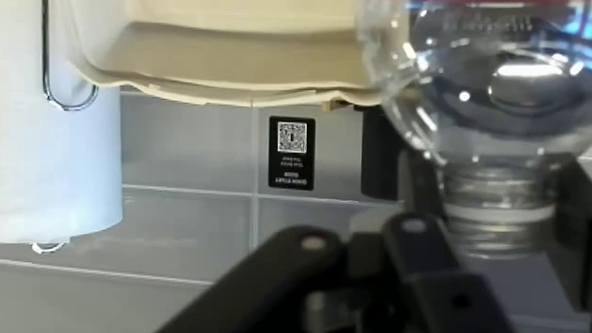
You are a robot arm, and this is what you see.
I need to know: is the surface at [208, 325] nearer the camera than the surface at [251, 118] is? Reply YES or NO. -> YES
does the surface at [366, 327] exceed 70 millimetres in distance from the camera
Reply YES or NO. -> YES
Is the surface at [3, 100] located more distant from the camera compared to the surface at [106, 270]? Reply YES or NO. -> NO
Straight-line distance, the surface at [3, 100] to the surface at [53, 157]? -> The distance separating the surface at [3, 100] and the surface at [53, 157] is roughly 62 millimetres.
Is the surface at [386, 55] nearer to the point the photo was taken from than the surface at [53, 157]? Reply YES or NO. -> YES
